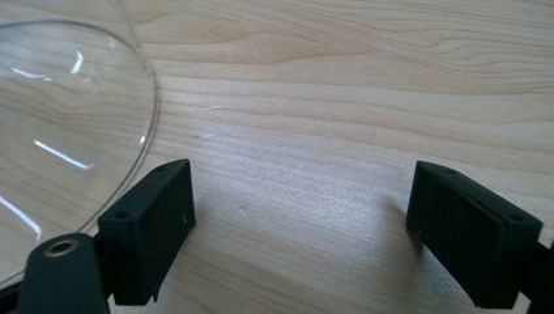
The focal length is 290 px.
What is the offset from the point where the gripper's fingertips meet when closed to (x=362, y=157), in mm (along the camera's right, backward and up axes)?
(26, -3, 6)

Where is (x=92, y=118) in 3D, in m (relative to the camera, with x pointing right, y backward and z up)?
(-0.081, -0.124, 0.017)

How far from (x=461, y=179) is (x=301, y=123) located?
0.065 meters

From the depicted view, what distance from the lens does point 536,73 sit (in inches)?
5.43

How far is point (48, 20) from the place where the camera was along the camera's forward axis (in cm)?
15.6

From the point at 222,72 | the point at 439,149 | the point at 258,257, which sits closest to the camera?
the point at 258,257

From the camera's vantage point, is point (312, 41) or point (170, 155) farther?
point (312, 41)

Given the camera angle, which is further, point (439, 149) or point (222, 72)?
point (222, 72)

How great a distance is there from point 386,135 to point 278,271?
7.1 centimetres

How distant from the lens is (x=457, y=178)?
0.248 feet

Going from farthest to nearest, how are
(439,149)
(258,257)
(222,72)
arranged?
1. (222,72)
2. (439,149)
3. (258,257)

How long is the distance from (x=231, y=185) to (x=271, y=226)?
0.022 metres

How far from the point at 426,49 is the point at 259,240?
0.128m

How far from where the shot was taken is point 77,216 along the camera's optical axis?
0.103 meters

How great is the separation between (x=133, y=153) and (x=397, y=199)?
105 mm

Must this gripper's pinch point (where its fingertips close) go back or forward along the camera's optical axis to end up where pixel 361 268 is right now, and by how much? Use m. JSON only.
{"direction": "back", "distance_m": 0.018}

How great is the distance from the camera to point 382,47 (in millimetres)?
146

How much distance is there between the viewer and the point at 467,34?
0.151 meters

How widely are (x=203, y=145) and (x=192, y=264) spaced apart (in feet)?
0.152

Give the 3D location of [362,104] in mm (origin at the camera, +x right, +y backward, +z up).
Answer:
(39, -128, 24)

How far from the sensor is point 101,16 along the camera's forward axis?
15.8 cm

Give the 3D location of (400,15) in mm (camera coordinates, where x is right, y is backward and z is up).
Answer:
(70, -159, 80)

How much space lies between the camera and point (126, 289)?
6.3 cm

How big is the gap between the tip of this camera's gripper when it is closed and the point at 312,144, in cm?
1.4

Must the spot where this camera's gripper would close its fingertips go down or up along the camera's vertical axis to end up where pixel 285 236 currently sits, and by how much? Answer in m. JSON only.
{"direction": "down", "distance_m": 0.021}

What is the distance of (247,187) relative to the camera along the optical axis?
0.108 m

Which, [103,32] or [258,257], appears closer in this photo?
[258,257]
